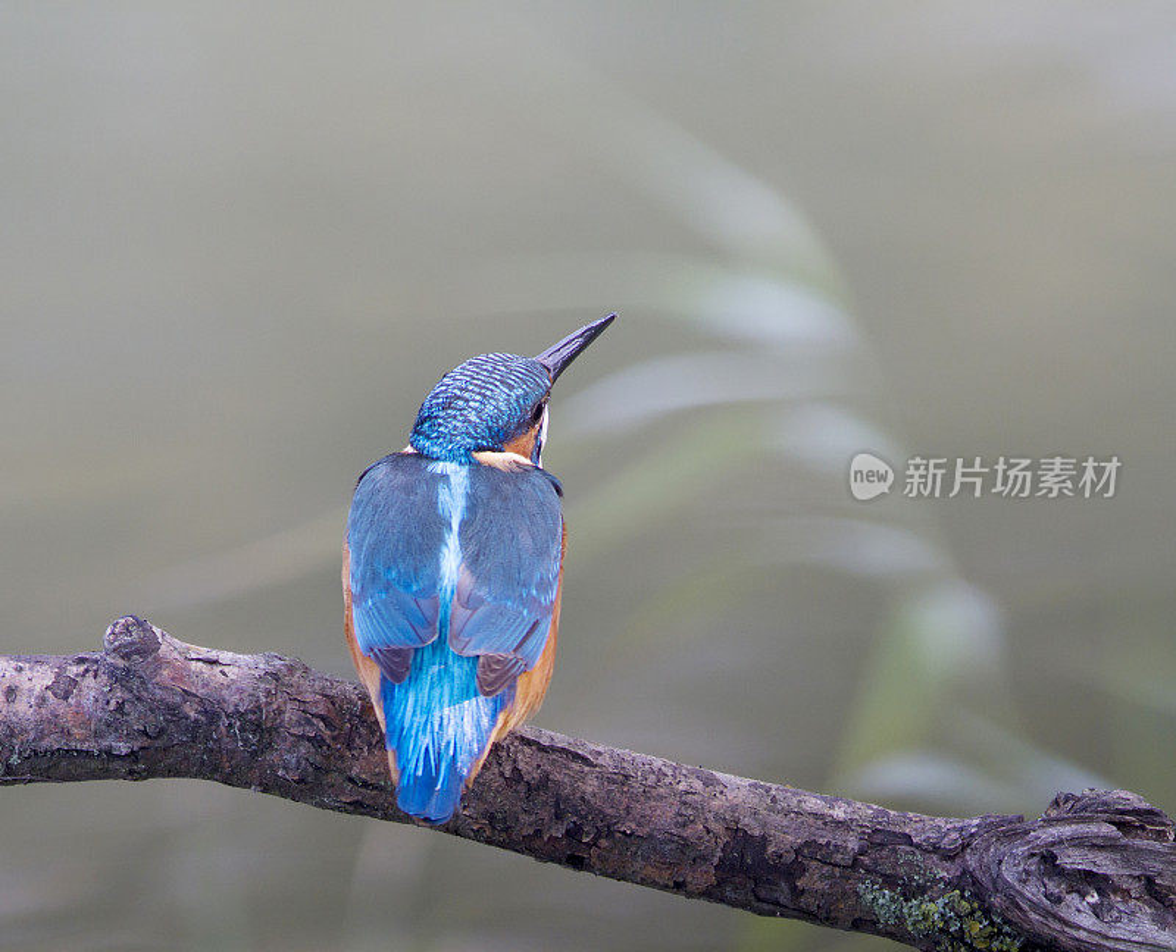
The picture puts the kingfisher at a depth of forty centimetres.
By my estimate, the point at (x=18, y=304) is fifty-two centimetres from the camera.
Relative to the camera, the point at (x=668, y=691) sits at a depth of fifty-five centimetres.
The point at (x=1117, y=398) sits fifty-five centimetres from the camera.
The point at (x=15, y=321) appears at a camera distance of fifty-two centimetres.
As the crow flies, the kingfisher at (x=457, y=575) to the point at (x=1117, y=398) is twenty-six centimetres.
